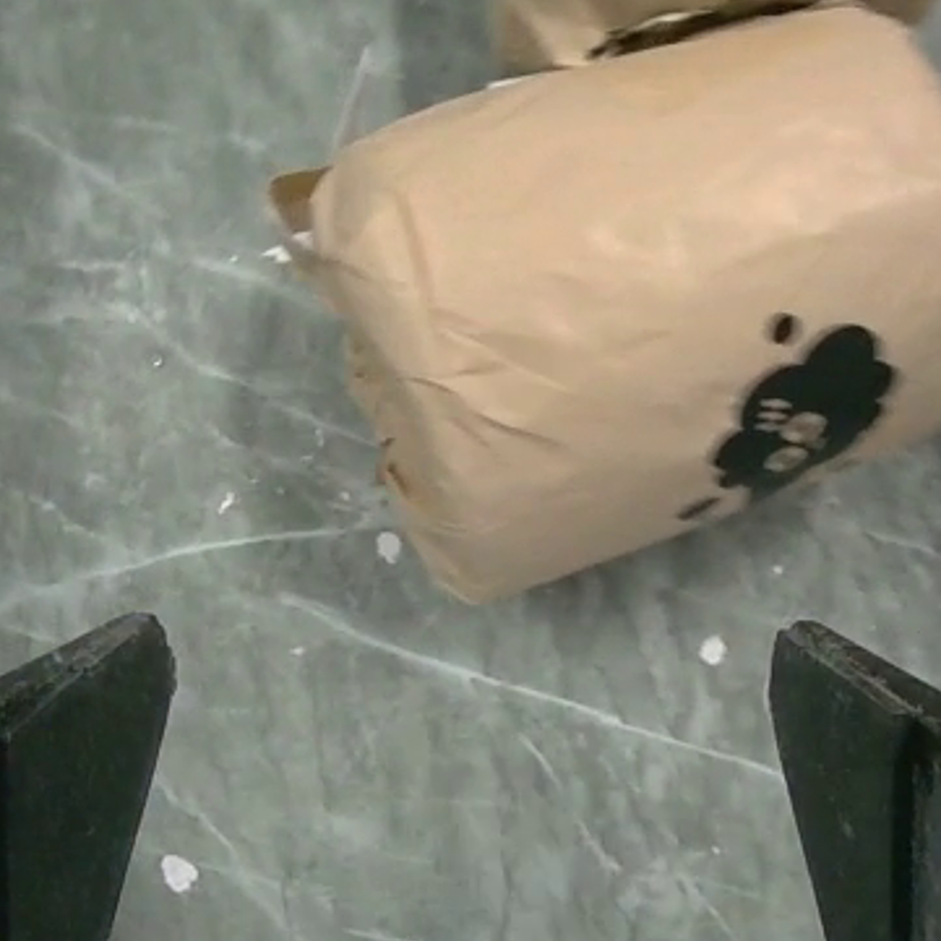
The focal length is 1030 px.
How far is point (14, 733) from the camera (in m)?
0.11
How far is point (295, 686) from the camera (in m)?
0.28
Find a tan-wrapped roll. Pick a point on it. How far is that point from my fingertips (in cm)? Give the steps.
Where the fingertips would meet: pixel (488, 630), depth ≈ 14.9 cm
Tan-wrapped roll: pixel (642, 288), depth ≈ 17.9 cm
Ahead = object depth − fingertip depth = 17.9 − 14.9 = 3.0 cm
Right of the fingertips ≈ 2.6 cm
Down from the fingertips ≈ -5.6 cm
Distance = √(ahead² + right² + down²) = √(3.0² + 2.6² + (-5.6)²) = 6.9 cm
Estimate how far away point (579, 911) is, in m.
0.28
